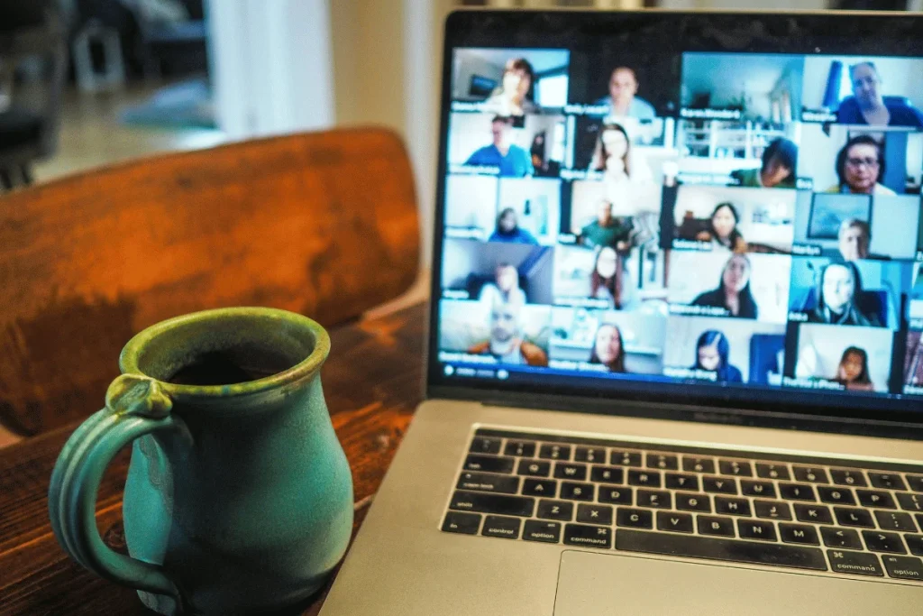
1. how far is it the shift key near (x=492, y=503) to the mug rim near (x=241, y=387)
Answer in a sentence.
The distance separating the shift key near (x=492, y=503) and the mug rim near (x=241, y=387) is roughly 152 mm.
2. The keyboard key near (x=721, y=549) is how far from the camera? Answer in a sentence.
The distance from the camera to the keyboard key near (x=721, y=549) is 522 mm.
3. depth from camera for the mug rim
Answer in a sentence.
In this image, the depth of the mug rim is roughly 453 mm.
